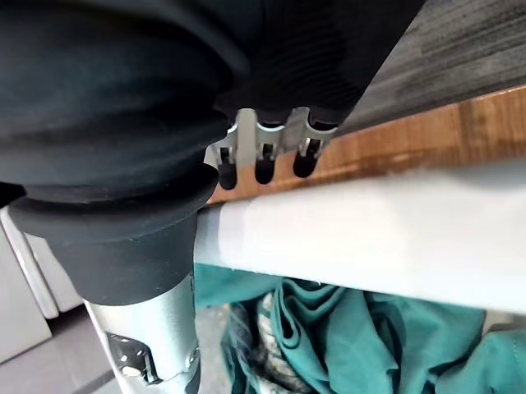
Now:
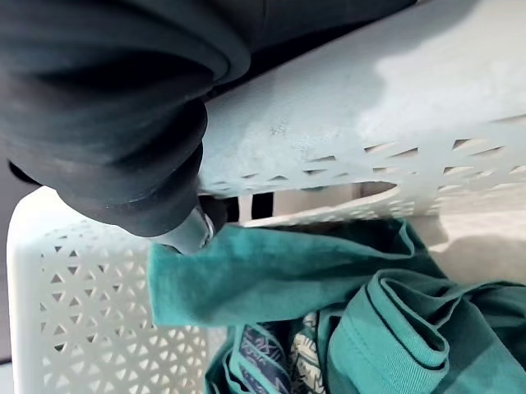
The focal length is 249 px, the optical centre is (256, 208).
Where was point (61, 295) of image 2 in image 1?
out of view
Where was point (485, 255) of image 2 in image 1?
out of view
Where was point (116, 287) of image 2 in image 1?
out of view
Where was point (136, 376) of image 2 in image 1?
out of view
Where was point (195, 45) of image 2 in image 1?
on the gripper
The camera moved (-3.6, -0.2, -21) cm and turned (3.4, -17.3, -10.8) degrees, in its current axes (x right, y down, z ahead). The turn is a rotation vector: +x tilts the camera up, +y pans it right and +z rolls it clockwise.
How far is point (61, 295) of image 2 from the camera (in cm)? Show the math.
In image 1: out of view, so can't triangulate
Depth ≈ 15.3 cm
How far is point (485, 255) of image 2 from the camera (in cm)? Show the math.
In image 1: out of view, so can't triangulate
Depth ≈ 19.5 cm
